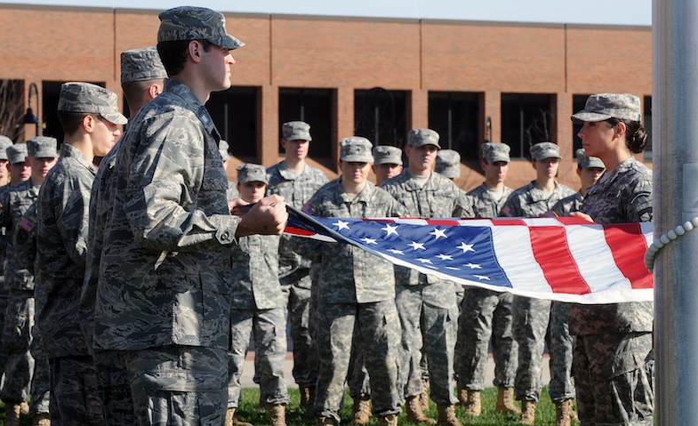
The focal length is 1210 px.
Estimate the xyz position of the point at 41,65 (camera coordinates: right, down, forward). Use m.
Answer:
(-10.34, -4.96, 40.61)

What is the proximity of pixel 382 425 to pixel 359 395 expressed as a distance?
1.26m

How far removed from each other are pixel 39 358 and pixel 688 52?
611 centimetres

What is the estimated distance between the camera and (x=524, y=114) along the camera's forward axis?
151 ft

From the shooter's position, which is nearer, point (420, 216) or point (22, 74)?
point (420, 216)

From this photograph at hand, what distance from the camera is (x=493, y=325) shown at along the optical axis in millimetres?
12446

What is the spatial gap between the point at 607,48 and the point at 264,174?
117 feet

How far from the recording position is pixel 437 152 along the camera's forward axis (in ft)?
42.8

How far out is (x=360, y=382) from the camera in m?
10.8

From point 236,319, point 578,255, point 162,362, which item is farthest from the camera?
point 236,319

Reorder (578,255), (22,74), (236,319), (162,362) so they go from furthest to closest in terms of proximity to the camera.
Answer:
(22,74) → (236,319) → (578,255) → (162,362)

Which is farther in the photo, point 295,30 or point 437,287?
point 295,30

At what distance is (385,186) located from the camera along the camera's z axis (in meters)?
12.0

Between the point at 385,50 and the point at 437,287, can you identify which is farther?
the point at 385,50

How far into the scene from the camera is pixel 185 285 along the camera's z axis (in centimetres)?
447

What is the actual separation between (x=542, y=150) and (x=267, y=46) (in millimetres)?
30867

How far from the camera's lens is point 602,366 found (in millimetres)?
6028

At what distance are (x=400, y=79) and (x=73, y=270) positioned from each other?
37.6m

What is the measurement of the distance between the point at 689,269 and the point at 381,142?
126 ft

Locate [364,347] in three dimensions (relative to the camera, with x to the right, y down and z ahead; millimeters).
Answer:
(122, 1084, 9767)

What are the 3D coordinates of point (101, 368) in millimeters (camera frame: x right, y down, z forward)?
(-966, 608, 4715)

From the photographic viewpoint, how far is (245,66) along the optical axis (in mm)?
41973

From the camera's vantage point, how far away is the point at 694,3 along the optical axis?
11.5ft
